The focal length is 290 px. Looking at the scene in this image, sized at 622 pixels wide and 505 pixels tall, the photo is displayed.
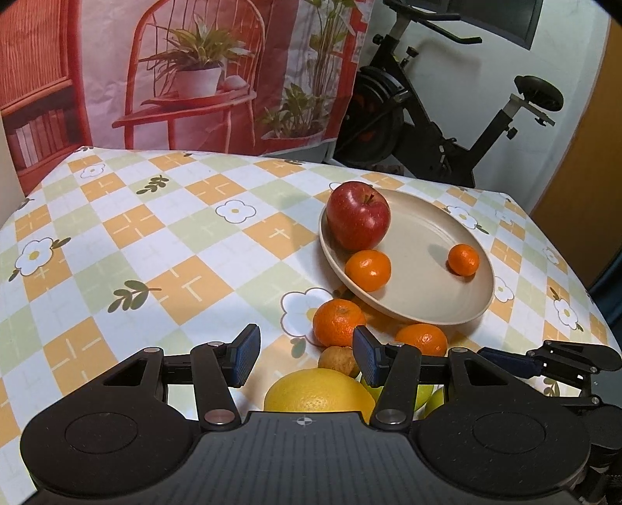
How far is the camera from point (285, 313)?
22.8 cm

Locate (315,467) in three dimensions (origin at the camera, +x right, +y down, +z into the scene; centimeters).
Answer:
(0.2, 3.8, 4.5)

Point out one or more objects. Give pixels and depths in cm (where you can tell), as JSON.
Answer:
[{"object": "beige plate", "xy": [428, 315]}, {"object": "small brownish fruit", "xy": [336, 361], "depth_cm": 18.0}, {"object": "exercise bike", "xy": [427, 150], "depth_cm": 110.5}, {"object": "lemon", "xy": [319, 390], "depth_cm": 13.6}]

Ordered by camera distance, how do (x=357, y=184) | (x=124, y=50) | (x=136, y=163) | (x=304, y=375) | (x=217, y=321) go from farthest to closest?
(x=124, y=50) → (x=136, y=163) → (x=357, y=184) → (x=217, y=321) → (x=304, y=375)

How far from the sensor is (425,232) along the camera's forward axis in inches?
13.00

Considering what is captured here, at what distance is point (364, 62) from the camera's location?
3.563ft

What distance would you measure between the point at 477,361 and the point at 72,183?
464 mm

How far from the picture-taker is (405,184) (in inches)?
17.03

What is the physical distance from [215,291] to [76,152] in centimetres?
41.7

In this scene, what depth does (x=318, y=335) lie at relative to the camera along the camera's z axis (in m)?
0.202

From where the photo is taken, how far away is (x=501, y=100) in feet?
3.134

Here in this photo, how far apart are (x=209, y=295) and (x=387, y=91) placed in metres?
1.222

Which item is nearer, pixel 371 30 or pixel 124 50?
pixel 124 50

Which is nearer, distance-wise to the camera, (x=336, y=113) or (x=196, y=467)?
(x=196, y=467)

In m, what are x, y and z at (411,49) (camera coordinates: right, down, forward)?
(0.442, -0.888, 0.912)

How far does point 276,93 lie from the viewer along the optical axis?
2.843 ft

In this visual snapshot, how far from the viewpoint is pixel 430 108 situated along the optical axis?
123.0cm

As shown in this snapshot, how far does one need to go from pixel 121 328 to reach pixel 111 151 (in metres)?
0.356
